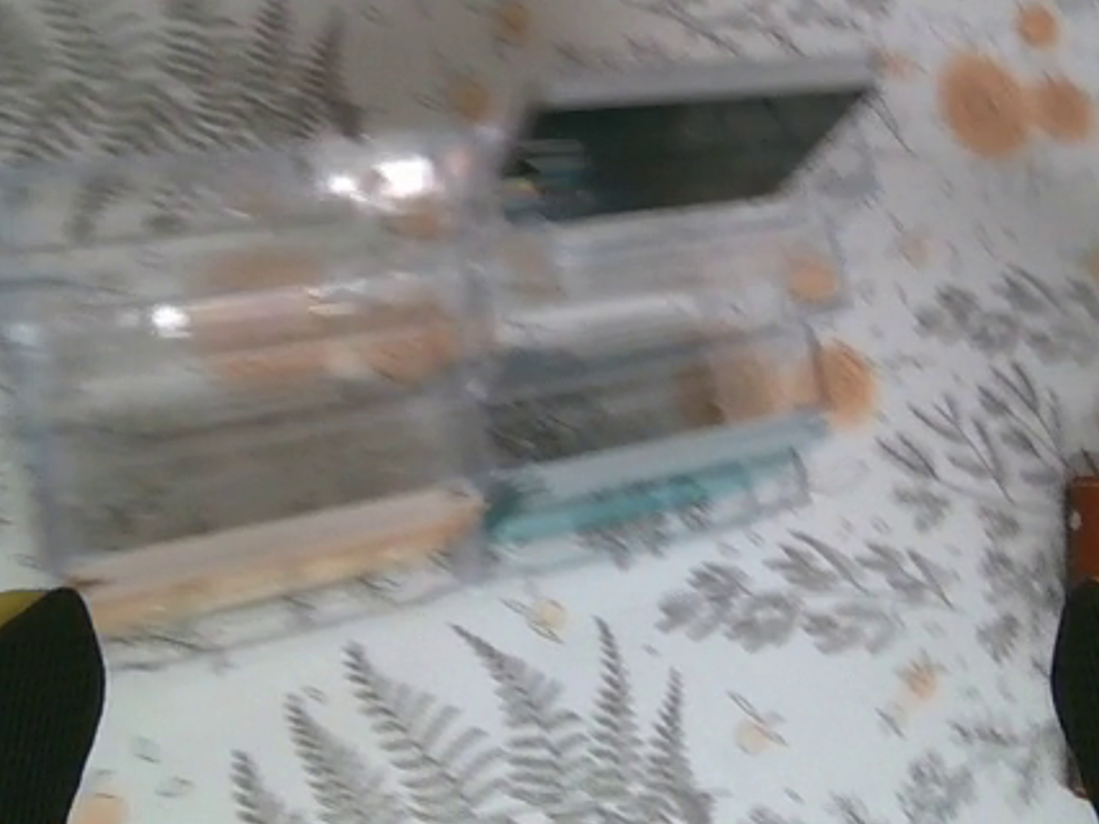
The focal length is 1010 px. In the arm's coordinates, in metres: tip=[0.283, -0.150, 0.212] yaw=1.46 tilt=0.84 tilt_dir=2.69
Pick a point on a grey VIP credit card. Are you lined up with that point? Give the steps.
Grey VIP credit card: at (696, 135)
Going straight down, the gripper lands at: (317, 618)
Gap right in the picture ≈ 0.064 m
Gap up in the picture ≈ 0.102 m
Picture right, in the arm's axes = (cos(yaw), sin(yaw)) = (cos(1.46), sin(1.46)) = (0.111, 0.994)
Picture up, in the arm's axes = (-sin(yaw), cos(yaw)) = (-0.994, 0.111)
Move = gap right × picture right + gap up × picture up = 0.064 × (0.111, 0.994) + 0.102 × (-0.994, 0.111) = (-0.094, 0.075) m
Goal = tip + move = (0.283, -0.150) + (-0.094, 0.075) = (0.189, -0.075) m
Length of the move = √((-0.094)² + 0.075²) = 0.120 m
Lined up (within 0.02 m)? 0.120 ≥ 0.02, so no
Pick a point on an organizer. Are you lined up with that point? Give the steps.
Organizer: at (353, 372)
Going straight down, the gripper lands at: (317, 618)
Gap right in the picture ≈ 0.007 m
Gap up in the picture ≈ 0.068 m
Picture right, in the arm's axes = (cos(yaw), sin(yaw)) = (cos(1.46), sin(1.46)) = (0.111, 0.994)
Picture up, in the arm's axes = (-sin(yaw), cos(yaw)) = (-0.994, 0.111)
Move = gap right × picture right + gap up × picture up = 0.007 × (0.111, 0.994) + 0.068 × (-0.994, 0.111) = (-0.067, 0.015) m
Goal = tip + move = (0.283, -0.150) + (-0.067, 0.015) = (0.216, -0.135) m
Length of the move = √((-0.067)² + 0.015²) = 0.069 m
Lined up (within 0.02 m)? 0.069 ≥ 0.02, so no
